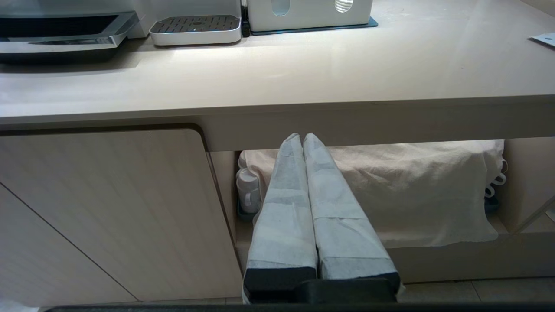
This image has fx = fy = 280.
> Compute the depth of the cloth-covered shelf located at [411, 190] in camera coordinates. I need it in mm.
The camera is 767 millimetres from the cloth-covered shelf located at [411, 190].
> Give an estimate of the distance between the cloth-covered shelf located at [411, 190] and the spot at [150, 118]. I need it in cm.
I get 67.1 centimetres.
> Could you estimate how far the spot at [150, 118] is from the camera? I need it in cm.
Looks like 45.2 centimetres.
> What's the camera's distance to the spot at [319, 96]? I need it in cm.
Maybe 45.0 centimetres.
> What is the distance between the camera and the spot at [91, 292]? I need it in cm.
Its depth is about 96.5 centimetres.
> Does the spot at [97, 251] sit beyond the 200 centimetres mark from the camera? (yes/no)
no
